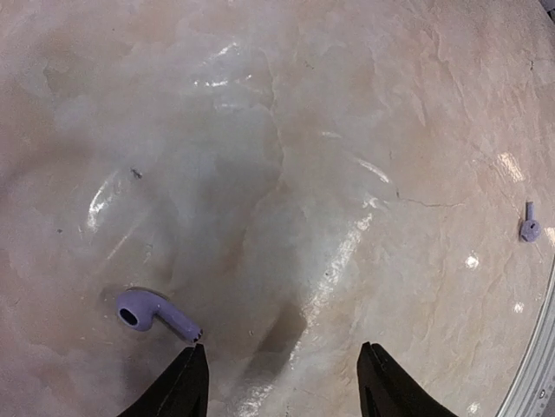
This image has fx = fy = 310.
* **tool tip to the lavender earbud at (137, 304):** 5.2 cm.
